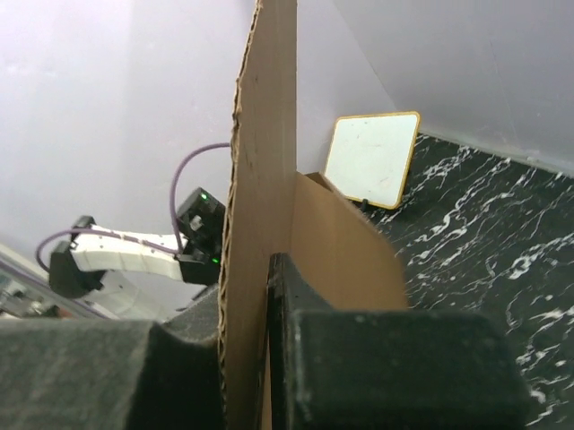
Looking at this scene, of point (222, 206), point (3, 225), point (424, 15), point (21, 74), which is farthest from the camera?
point (3, 225)

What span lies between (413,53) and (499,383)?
0.857 metres

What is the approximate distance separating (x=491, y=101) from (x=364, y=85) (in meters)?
0.387

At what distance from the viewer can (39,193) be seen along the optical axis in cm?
84.7

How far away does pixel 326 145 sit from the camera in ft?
3.292

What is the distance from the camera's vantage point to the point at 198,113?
0.882m

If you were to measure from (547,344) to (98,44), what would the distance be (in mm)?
977

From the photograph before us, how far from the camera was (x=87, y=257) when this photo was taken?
56.2 centimetres

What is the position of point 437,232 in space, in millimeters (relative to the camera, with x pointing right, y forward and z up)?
(286, 672, -27)

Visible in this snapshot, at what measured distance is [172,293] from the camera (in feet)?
3.473

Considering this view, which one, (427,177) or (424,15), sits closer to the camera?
(424,15)

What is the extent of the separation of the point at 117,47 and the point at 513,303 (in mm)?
909

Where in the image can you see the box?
[265, 179]

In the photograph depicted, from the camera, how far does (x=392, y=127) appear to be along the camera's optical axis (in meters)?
0.787

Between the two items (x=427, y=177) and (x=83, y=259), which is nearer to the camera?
(x=83, y=259)

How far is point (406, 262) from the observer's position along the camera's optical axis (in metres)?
0.669

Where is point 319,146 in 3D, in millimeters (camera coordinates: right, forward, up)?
(91, 999, 203)

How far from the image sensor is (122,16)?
2.498 feet
